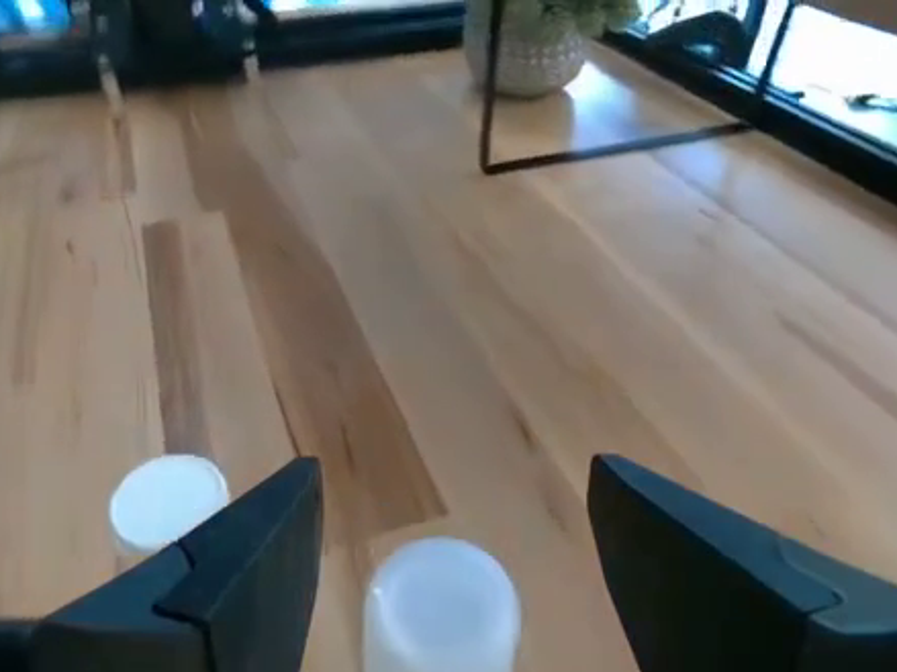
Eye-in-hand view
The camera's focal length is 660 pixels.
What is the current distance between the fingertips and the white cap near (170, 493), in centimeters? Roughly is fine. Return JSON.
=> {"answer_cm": 8}
